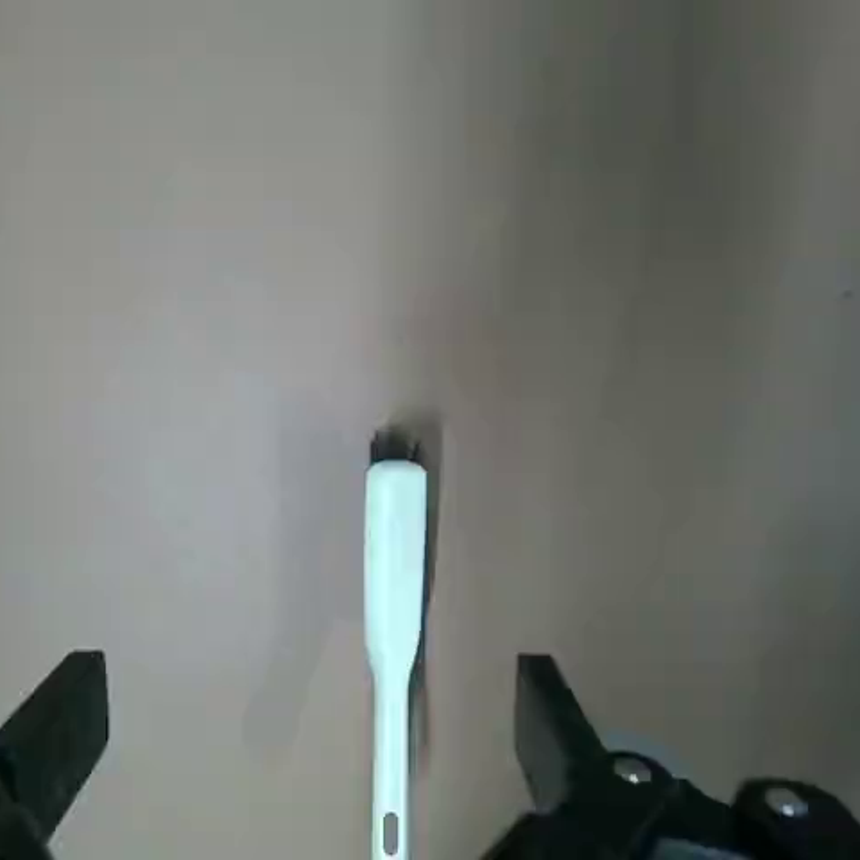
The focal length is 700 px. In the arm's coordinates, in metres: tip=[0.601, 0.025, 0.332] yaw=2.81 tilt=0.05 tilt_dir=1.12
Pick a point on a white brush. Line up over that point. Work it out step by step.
White brush: pixel (395, 479)
Spot straight below the gripper: (351, 427)
Offset right in the picture ≈ 0.028 m
Offset up in the picture ≈ -0.024 m
Picture right, in the arm's axes = (cos(yaw), sin(yaw)) = (cos(2.81), sin(2.81)) = (-0.946, 0.326)
Picture up, in the arm's axes = (-sin(yaw), cos(yaw)) = (-0.326, -0.946)
Move = offset right · picture right + offset up · picture up = 0.028 · (-0.946, 0.326) + (-0.024) · (-0.326, -0.946) = (-0.019, 0.032) m
New position = tip + move = (0.601, 0.025) + (-0.019, 0.032) = (0.582, 0.057) m
Length of the move = √((-0.019)² + 0.032²) = 0.037 m
Lined up to begin with (within 0.02 m)? 0.037 ≥ 0.02, so no
